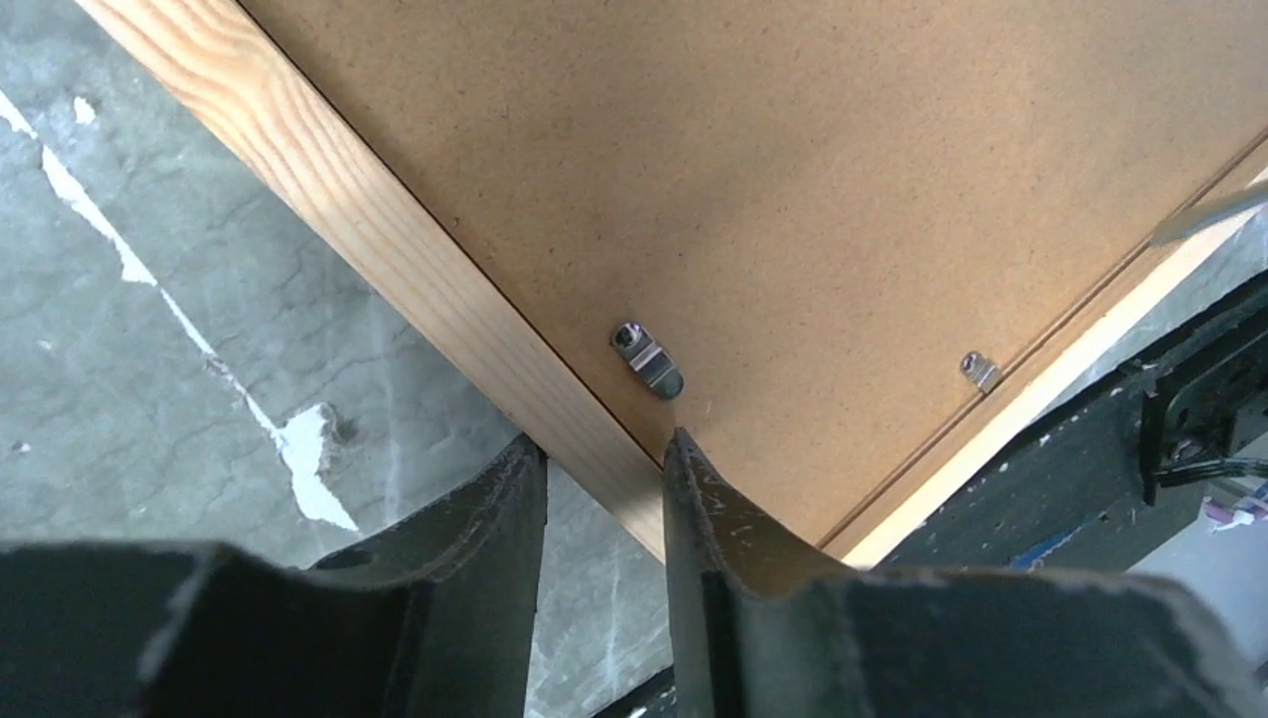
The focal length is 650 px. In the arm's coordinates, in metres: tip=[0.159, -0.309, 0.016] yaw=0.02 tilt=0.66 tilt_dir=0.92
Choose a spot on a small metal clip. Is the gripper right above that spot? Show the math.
Small metal clip: pixel (651, 362)
Going straight down, the gripper lands at: (605, 438)
Gap right in the picture ≈ 0.009 m
Gap up in the picture ≈ 0.019 m
Picture right, in the arm's axes = (cos(yaw), sin(yaw)) = (cos(0.02), sin(0.02)) = (1.000, 0.020)
Picture up, in the arm's axes = (-sin(yaw), cos(yaw)) = (-0.020, 1.000)
Move = gap right * picture right + gap up * picture up = 0.009 * (1.000, 0.020) + 0.019 * (-0.020, 1.000) = (0.009, 0.019) m
Target = tip + move = (0.159, -0.309) + (0.009, 0.019) = (0.168, -0.290) m
Length of the move = sqrt(0.009^2 + 0.019^2) = 0.021 m
Lined up (within 0.02 m)? 0.021 >= 0.02, so no
